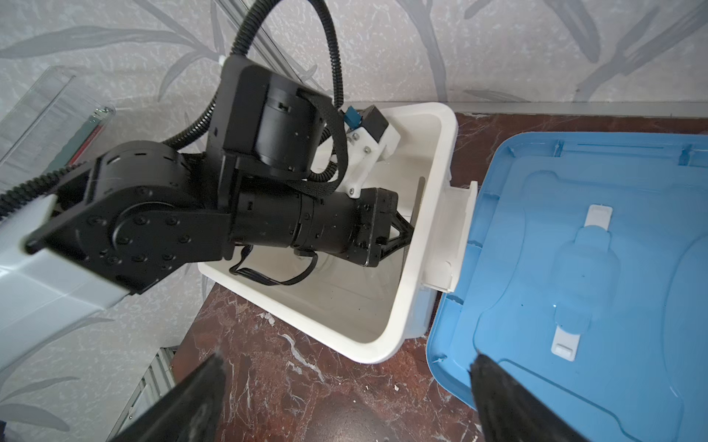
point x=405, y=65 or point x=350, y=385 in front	Point x=350, y=385.
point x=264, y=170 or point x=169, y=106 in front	Point x=264, y=170.
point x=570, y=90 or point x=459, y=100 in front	Point x=570, y=90.
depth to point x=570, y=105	361 millimeters.
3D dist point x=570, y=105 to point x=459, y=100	164 millimeters.
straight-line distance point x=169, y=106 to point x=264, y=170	503 millimeters.
